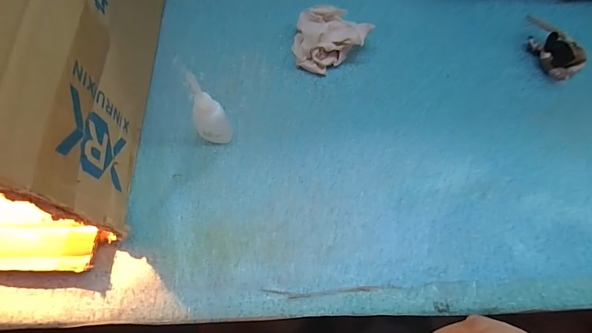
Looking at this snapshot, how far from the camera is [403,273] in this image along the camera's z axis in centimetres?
27.7

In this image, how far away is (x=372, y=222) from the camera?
0.962ft

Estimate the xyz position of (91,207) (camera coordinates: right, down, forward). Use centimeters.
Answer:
(-14.7, 2.9, 22.6)

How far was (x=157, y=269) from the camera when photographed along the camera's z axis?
273 millimetres

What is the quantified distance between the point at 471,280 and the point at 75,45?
14.15 inches

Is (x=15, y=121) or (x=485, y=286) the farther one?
(x=485, y=286)

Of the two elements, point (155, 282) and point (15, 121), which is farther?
point (155, 282)

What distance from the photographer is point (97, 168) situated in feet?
0.792

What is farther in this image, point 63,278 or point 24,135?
point 63,278

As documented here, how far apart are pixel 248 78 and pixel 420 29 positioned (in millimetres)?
217

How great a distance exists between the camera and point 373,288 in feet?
0.890

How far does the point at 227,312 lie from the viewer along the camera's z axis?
0.862 ft

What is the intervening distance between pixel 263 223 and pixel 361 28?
223mm

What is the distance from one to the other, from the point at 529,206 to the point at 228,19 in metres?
0.383

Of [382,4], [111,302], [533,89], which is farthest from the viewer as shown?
[382,4]

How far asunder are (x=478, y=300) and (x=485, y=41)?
29.2 centimetres

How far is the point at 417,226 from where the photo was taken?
292mm

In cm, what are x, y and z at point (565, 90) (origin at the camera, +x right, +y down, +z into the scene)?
(29.2, -8.3, 34.4)

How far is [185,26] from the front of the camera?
38.1 centimetres

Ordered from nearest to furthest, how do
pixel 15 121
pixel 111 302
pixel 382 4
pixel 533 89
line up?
pixel 15 121, pixel 111 302, pixel 533 89, pixel 382 4

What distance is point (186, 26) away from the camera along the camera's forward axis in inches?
15.01

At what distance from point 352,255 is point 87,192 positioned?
0.707 ft

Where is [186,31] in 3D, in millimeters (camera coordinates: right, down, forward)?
(-132, -163, 379)
